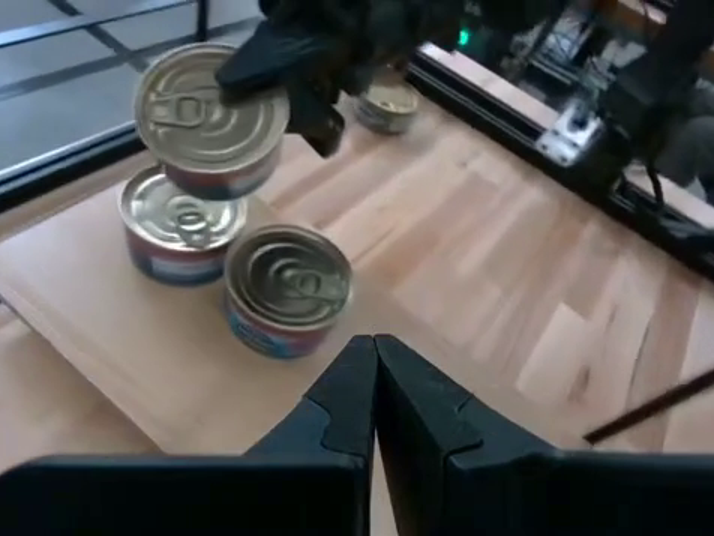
Does the width of the salmon can at (x=288, y=275) exceed 10 cm?
No
Guess how far the silver-lidded tin at (x=387, y=104) is from the lens. No need to be exact.
Approximately 60 cm
Depth reading at the salmon can at (x=288, y=275)? No need to be exact.
Approximately 32 cm
If I drew a straight line from the salmon can at (x=288, y=275) to the silver-lidded tin at (x=387, y=104), how long would it be? No need to be exact.
Approximately 37 cm
